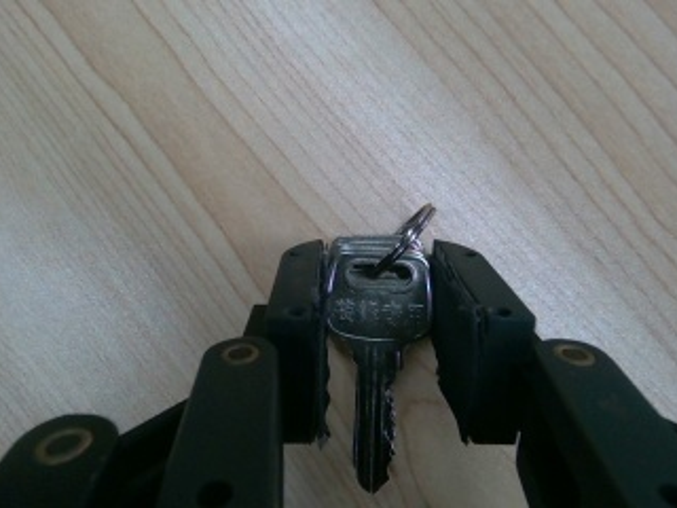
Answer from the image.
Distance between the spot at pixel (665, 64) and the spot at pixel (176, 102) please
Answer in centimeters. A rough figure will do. Around 12 centimeters.
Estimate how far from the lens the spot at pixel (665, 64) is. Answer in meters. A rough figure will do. Around 0.12 meters.
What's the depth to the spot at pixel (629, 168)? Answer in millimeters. Around 114 millimeters.
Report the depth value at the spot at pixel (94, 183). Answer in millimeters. Around 116 millimeters.
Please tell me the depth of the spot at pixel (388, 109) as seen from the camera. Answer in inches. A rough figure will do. Around 5 inches.
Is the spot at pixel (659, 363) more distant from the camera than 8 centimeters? Yep.
